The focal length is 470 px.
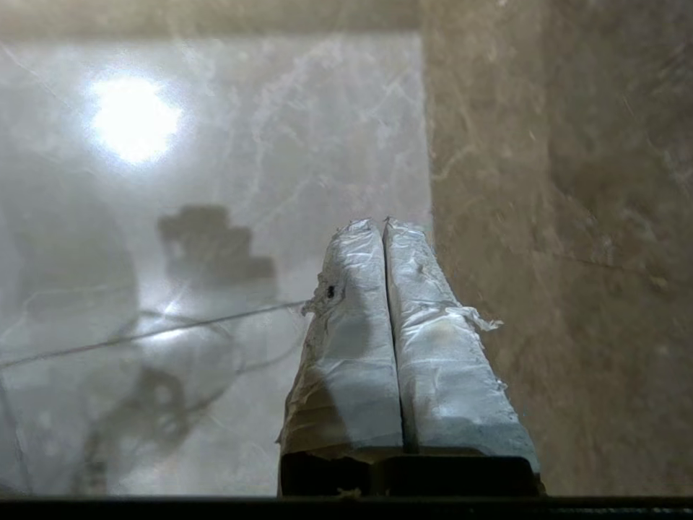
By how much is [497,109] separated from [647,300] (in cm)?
24.6

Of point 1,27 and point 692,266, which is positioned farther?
point 1,27

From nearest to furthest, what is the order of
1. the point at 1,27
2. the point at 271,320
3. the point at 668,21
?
1. the point at 668,21
2. the point at 1,27
3. the point at 271,320

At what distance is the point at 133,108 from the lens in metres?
0.496

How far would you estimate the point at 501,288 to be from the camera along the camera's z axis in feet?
1.826

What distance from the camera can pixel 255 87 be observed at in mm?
538

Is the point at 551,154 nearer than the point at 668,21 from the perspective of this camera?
No

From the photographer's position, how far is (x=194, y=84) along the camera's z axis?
0.515 meters

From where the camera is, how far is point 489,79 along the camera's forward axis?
0.504 m

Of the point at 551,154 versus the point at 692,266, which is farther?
the point at 551,154

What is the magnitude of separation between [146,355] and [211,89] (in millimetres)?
316

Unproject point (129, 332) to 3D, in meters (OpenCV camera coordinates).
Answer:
(-0.250, 0.084, 0.534)

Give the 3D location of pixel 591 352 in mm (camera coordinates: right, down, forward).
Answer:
(233, 88, 444)

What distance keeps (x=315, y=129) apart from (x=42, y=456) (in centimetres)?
49.6

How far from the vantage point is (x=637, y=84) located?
35.0 cm

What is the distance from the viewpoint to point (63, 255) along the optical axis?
49.6cm

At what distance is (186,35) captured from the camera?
503mm

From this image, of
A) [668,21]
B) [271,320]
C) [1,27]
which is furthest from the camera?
[271,320]

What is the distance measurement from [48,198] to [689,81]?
1.862 feet

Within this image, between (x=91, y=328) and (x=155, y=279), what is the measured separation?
8.8 centimetres

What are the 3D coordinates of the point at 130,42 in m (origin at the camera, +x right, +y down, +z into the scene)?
(-0.226, -0.228, 0.485)

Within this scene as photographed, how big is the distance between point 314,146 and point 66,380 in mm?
394

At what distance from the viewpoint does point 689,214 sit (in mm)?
326
